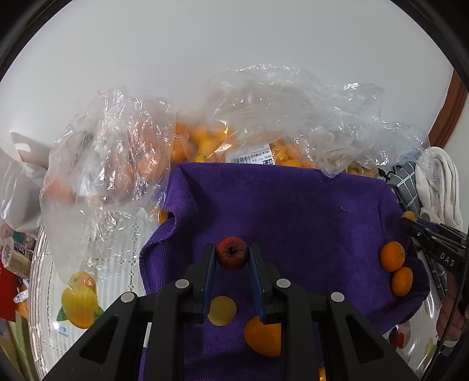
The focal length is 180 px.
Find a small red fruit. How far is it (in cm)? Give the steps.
Pixel: (232, 250)
Opposite edges: (231, 236), (232, 270)
Apparent span = √((232 - 231)² + (270 - 236)²) = 34 px
Physical span ≈ 2.2 cm
Distance from the camera = focal length · physical span / apparent span = 180 · 2.2 / 34 = 11.6 cm
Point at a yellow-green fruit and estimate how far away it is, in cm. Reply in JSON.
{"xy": [223, 308], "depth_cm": 12.1}
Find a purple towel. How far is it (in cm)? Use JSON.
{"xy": [323, 229], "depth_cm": 19.5}
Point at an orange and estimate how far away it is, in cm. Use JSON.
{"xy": [264, 339], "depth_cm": 10.3}
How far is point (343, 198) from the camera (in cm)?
22.3
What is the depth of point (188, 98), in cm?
21.5
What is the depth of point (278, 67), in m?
0.185
